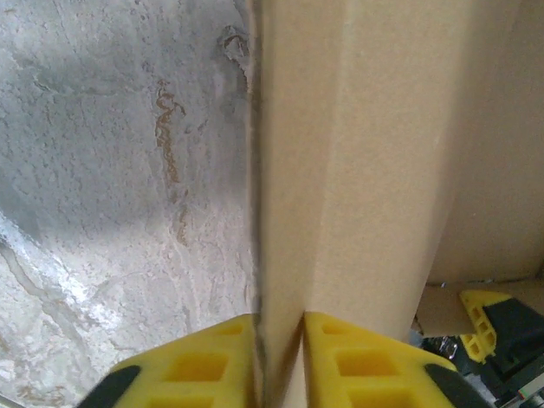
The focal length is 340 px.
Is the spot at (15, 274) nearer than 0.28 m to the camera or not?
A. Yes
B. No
A
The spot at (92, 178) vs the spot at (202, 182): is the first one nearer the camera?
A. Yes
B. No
A
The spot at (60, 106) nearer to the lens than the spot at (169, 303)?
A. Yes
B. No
A
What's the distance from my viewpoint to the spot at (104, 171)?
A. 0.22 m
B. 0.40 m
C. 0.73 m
A
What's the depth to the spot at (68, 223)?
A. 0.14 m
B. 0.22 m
B
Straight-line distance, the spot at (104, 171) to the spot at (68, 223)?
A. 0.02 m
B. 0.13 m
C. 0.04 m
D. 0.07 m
C
